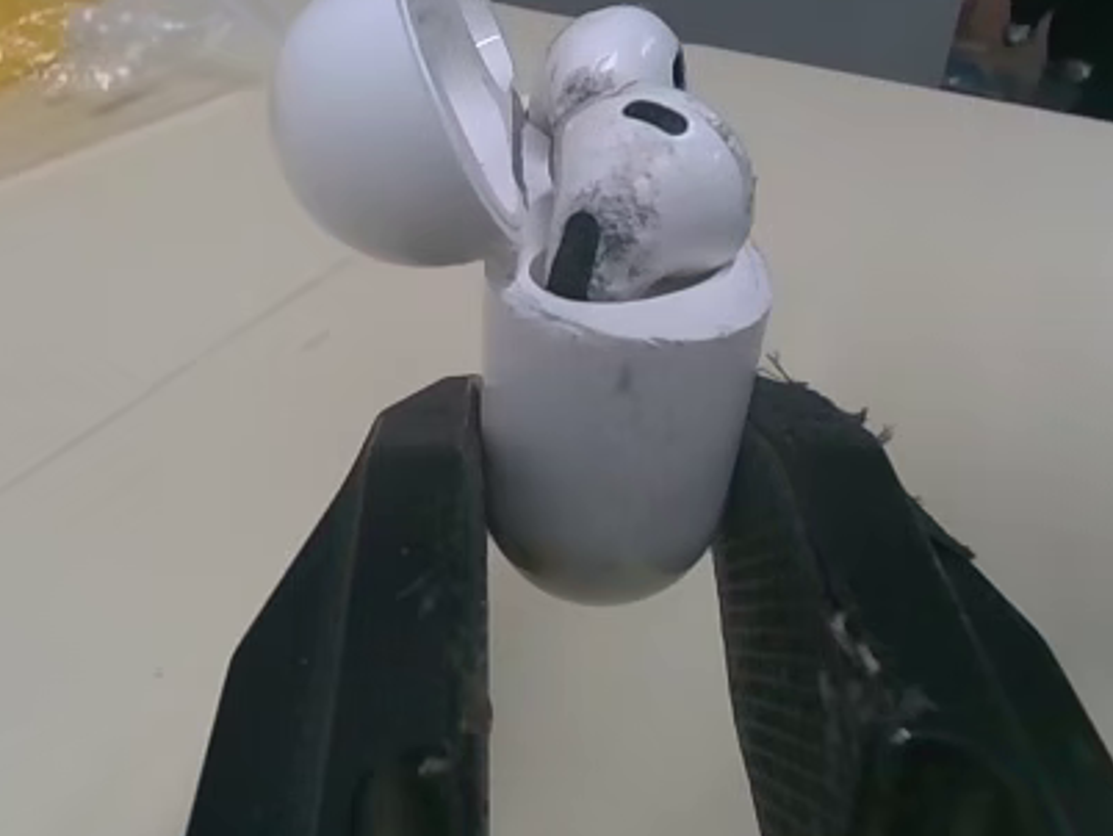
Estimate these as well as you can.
**Question:** To narrow the gap between the lid and the earbud near [652, 214] by nudging only the earbud near [652, 214], which side of the earbud near [652, 214] do you touch, left or right, in the camera's view? Format: JSON
**Answer:** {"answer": "right"}

**Question:** If a laser dot intended for the lid fell on the earbud near [652, 214], would the dot be off to the left or right of where it should be? Format: JSON
**Answer:** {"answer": "right"}

